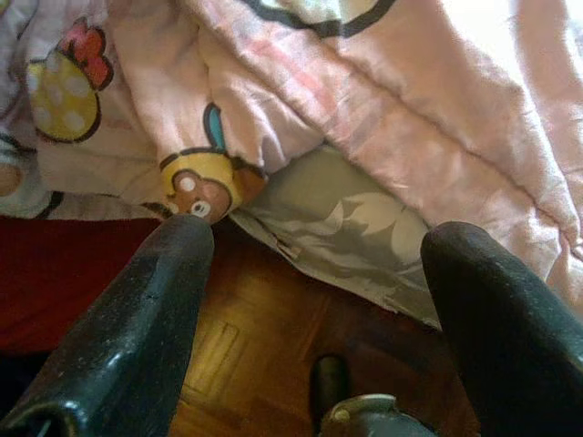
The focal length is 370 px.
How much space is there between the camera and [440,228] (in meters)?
0.10

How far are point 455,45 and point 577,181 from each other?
119mm

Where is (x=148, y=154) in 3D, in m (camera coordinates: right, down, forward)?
(-0.103, -0.046, 0.268)

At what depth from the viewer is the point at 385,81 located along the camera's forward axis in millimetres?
249

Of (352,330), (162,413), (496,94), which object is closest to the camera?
(162,413)

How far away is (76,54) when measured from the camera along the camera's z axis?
0.26 m

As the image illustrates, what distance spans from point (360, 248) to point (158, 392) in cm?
27.3

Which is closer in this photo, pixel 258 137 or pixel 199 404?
pixel 258 137

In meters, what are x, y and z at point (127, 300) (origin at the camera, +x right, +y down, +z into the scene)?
(-0.028, 0.014, 0.063)

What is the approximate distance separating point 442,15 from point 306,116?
10.6 cm

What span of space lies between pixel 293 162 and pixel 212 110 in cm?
7.2

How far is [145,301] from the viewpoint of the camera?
63 mm

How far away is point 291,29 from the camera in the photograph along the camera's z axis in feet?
0.79

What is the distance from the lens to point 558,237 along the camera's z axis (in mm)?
235

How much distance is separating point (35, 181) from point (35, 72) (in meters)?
0.09

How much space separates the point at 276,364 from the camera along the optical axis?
0.69m

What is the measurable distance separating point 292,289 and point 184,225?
626mm

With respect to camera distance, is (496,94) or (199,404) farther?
(199,404)

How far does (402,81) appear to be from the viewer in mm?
247

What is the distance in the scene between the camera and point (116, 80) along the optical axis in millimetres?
256

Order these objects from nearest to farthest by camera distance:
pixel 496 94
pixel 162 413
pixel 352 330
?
pixel 162 413 → pixel 496 94 → pixel 352 330

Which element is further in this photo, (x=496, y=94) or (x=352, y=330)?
(x=352, y=330)

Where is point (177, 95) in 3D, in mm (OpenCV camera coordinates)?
(-76, -81, 245)
